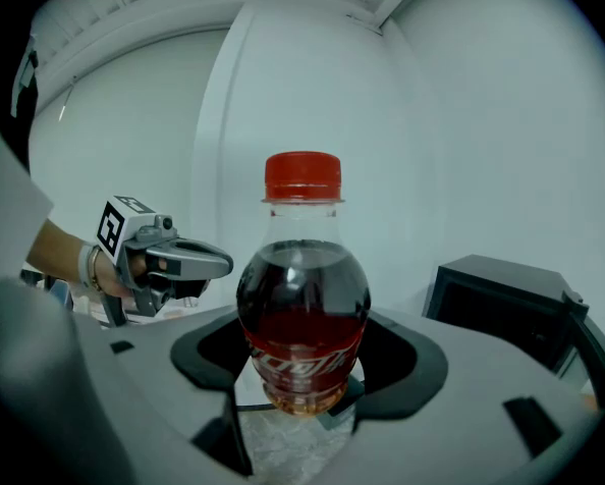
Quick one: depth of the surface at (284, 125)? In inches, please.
About 19.8 in.
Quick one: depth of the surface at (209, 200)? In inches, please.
About 19.0 in.
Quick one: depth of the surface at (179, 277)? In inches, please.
About 6.1 in.
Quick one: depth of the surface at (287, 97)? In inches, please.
About 18.9 in.
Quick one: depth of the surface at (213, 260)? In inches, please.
About 6.6 in.
